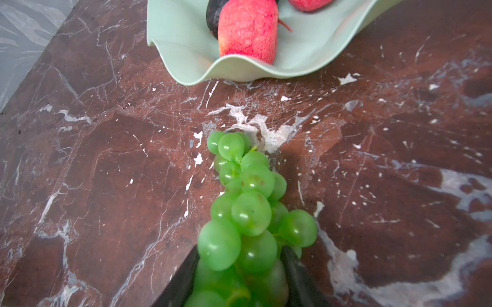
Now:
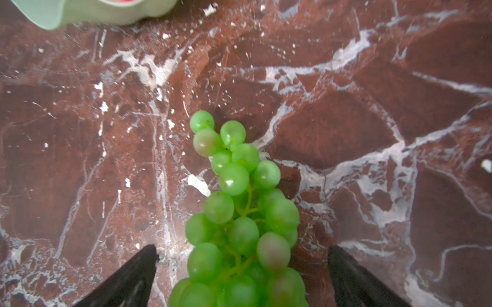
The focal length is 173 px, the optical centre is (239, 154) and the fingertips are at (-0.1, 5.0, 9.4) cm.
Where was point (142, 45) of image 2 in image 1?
[255, 104]
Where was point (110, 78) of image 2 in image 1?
[211, 130]
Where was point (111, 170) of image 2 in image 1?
[188, 236]
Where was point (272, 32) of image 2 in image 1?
[451, 121]
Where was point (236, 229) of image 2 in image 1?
out of view
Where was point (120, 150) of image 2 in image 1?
[205, 216]
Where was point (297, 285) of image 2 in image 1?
out of view
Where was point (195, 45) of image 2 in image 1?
[323, 116]
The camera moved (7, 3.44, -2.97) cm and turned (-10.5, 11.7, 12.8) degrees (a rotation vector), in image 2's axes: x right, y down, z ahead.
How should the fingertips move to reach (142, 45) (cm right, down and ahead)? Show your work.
Match in image 1: (255, 104)
Lens distortion: small
Without the rotation = (255, 104) rotated by (10.5, -11.7, -12.8) degrees = (203, 68)
Shift in x = 203 − 142 = 61 px
Pixels from centre = 203 − 239 = -36 px
Depth = (focal length × move right − pixels from centre × move ahead) ÷ shift = (173 × 7 − (-36) × (-2.97)) ÷ 61 = (1211 − 106.92) ÷ 61 = 1104.08 ÷ 61 = 18.1 cm
Right of the camera ≈ -10.1 cm
Down from the camera ≈ -10.7 cm
Offset = (right, down, depth) − fingertips = (-10.1, -10.7, 18.1) − (-0.1, 5.0, 9.4) = (-10.0, -15.7, 8.7) cm
Is that point where the fingertips would close? no
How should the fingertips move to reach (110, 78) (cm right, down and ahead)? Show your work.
Match in image 1: (211, 130)
Lens distortion: small
Without the rotation = (211, 130) rotated by (10.5, -11.7, -12.8) degrees = (162, 106)
Shift in x = 162 − 110 = 52 px
Pixels from centre = 162 − 239 = -77 px
Depth = (focal length × move right − pixels from centre × move ahead) ÷ shift = (173 × 7 − (-77) × (-2.97)) ÷ 52 = (1211 − 228.69) ÷ 52 = 982.31 ÷ 52 = 18.9 cm
Right of the camera ≈ -14.1 cm
Down from the camera ≈ -7.8 cm
Offset = (right, down, depth) − fingertips = (-14.1, -7.8, 18.9) − (-0.1, 5.0, 9.4) = (-14.0, -12.8, 9.5) cm
Is that point where the fingertips would close? no
